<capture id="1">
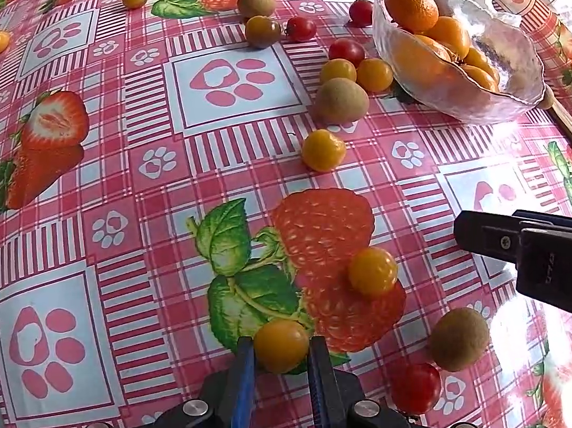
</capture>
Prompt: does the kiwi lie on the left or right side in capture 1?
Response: right

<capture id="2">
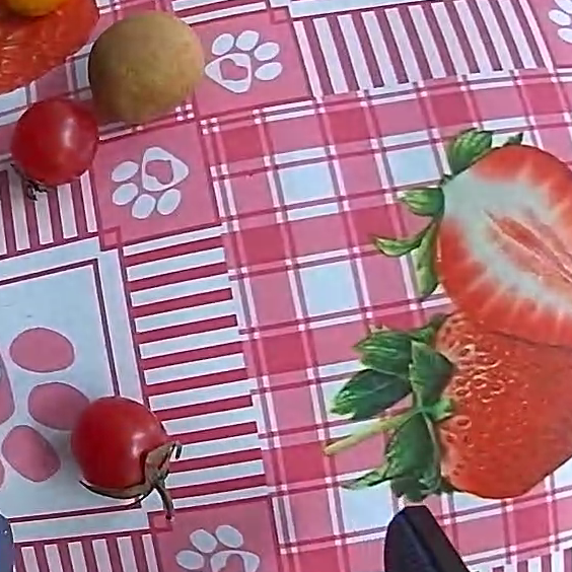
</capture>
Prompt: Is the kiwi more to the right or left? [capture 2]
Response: left

